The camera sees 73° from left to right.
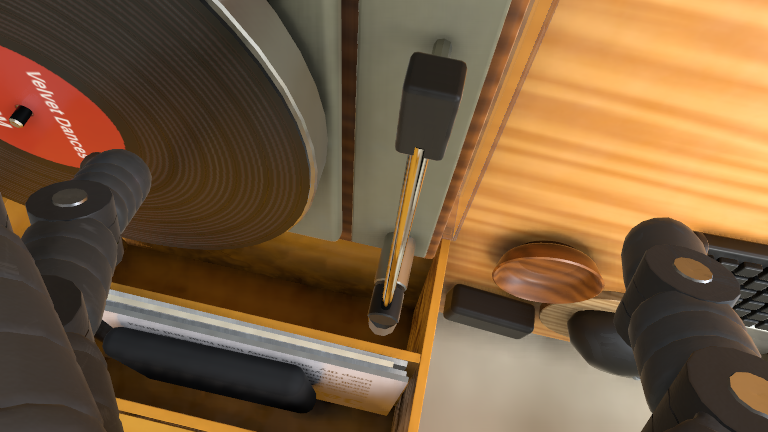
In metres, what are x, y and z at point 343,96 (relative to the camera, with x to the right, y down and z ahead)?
(-0.021, -0.063, 0.275)

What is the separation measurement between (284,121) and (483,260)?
1.329ft

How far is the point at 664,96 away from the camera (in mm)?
335

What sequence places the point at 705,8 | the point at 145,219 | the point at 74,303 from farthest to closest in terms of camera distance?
the point at 145,219, the point at 705,8, the point at 74,303

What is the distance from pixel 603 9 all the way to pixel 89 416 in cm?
31.6

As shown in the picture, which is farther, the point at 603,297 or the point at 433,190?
the point at 603,297

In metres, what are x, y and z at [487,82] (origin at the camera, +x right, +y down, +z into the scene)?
(0.049, -0.063, 0.245)

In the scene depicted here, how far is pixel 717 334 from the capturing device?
3.76 inches

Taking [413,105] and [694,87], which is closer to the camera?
[413,105]

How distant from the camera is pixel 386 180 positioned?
0.325 metres

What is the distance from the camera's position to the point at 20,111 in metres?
0.260

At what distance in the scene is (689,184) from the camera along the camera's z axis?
15.88 inches

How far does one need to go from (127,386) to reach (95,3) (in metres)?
0.613

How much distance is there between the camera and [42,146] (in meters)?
0.296

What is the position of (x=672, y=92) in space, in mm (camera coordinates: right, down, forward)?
(183, -78, 331)

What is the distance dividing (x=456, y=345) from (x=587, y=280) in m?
0.283

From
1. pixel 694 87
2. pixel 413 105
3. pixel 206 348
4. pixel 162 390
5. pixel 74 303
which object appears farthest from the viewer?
pixel 162 390

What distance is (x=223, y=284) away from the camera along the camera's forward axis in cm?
75.0

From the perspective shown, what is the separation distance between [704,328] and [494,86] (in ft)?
0.564

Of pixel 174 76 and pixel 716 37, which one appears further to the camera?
pixel 716 37

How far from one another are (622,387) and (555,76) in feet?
1.945

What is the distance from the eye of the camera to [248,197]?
0.973 feet

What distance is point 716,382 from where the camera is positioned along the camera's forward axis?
8.5cm
